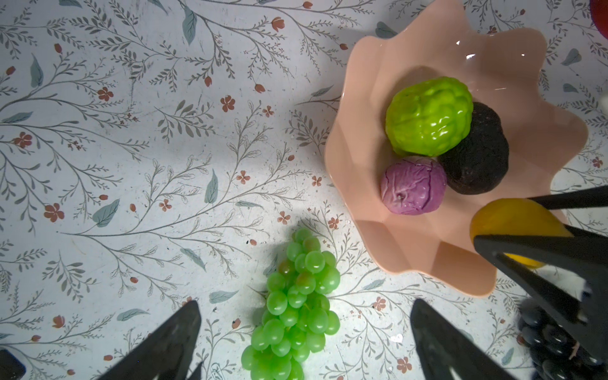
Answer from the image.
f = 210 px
Is the purple ball at pixel column 412, row 185 lost if only the right half of the frame is kept?
Answer:
no
Reading this image like a line of English text, which would you reach first, the yellow fruit at pixel column 509, row 215 or the purple ball at pixel column 412, row 185?
Answer:
the purple ball
In a NumPy image array indexed as img[row, col] with row 0 at the top, is the row index of the bumpy green ball at pixel column 429, row 111 larger than that of the purple ball at pixel column 412, row 185?
Answer:
no
Would shoving the bumpy green ball at pixel column 429, row 111 leftward bring it closer to the middle of the picture?
Answer:
yes
When adding a border on one side to centre the peach-pink fruit bowl at pixel column 495, row 62, which side gets the border, right or left?
Answer:
right
